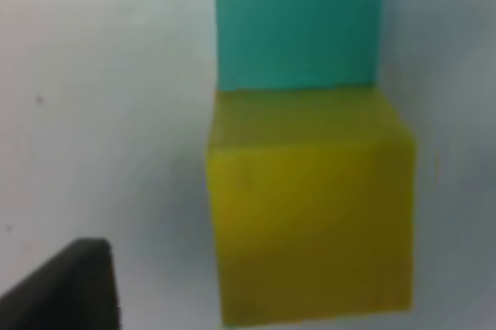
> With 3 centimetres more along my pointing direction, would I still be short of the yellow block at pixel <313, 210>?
nope
